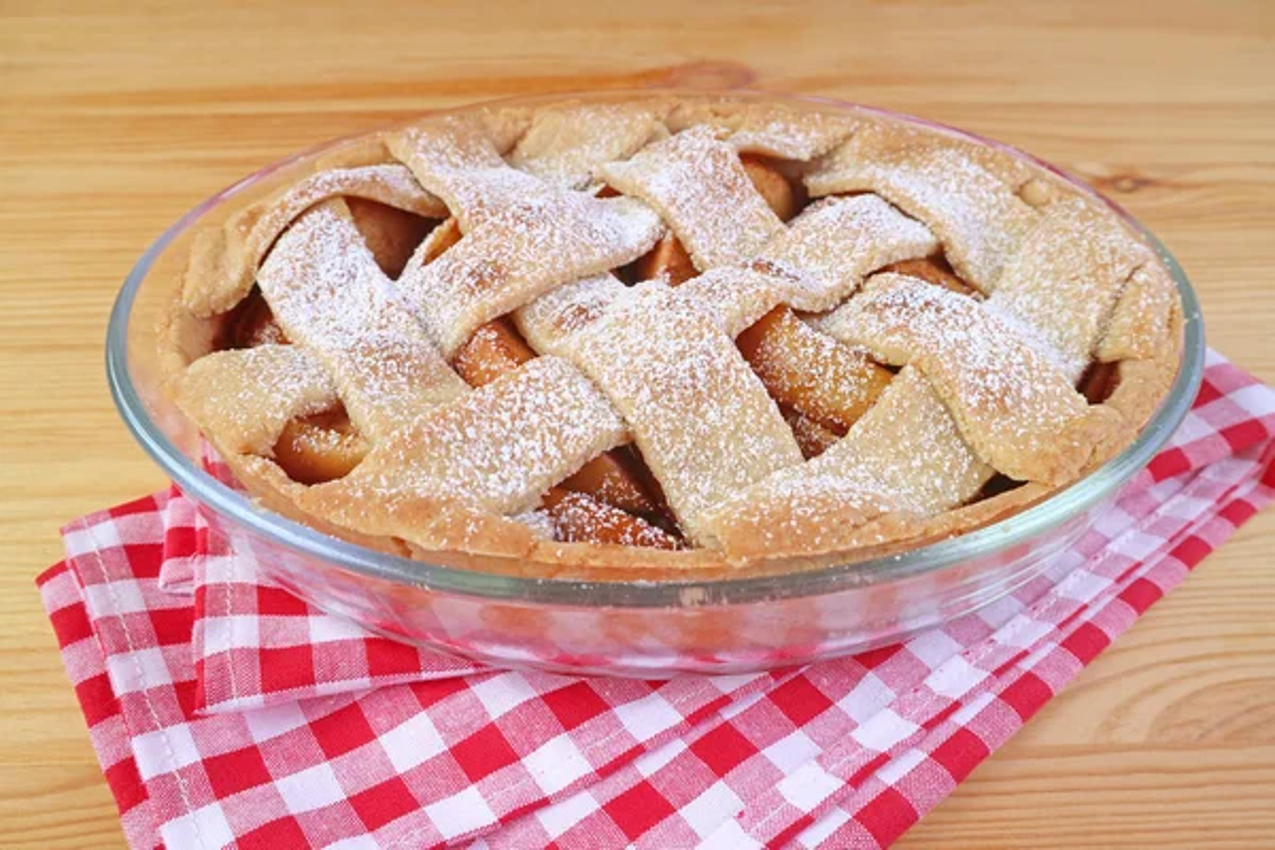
How far from the golden brown crust at pixel (744, 283) is the clear glass baking dish at pixel (608, 610)? Measure in centimeters. Answer in JSON. -> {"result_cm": 10.8}
Give the 3D distance separating the point at (466, 332) and the glass dish rim at pixel (651, 591). Measure in centimeters. Answer in JSON. -> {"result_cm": 10.8}
does the camera sit more than 28 centimeters from the golden brown crust at pixel (744, 283)
Answer in JSON. -> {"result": true}
Give me the range from the camera to the glass dish rim. Measure in centimeters. Answer in JSON. -> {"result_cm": 43.1}
does the camera sit more than 20 centimeters from the clear glass baking dish at pixel (608, 610)
Answer in JSON. -> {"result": true}
Give me the depth of the point at (466, 332). Measure in centimeters. Answer in JSON. -> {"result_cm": 50.6}
Give me the depth of the point at (931, 154). Measure in centimeters. Answer in JSON. -> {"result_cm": 58.4}
